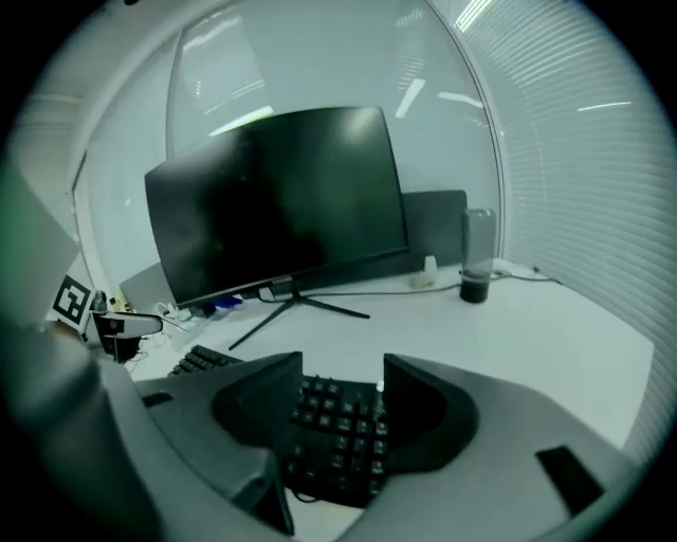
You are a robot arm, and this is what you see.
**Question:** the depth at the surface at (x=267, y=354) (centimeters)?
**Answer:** I'd estimate 28.1 centimeters.

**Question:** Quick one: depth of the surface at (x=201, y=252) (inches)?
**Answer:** 11.2 inches or so.

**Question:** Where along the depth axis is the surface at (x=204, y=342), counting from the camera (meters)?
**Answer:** Around 0.328 meters.

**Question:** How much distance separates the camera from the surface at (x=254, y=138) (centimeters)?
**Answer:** That's 24.7 centimeters.

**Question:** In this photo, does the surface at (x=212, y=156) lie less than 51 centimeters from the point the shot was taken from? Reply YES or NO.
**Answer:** YES.

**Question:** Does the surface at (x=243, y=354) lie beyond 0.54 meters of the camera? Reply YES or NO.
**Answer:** NO.

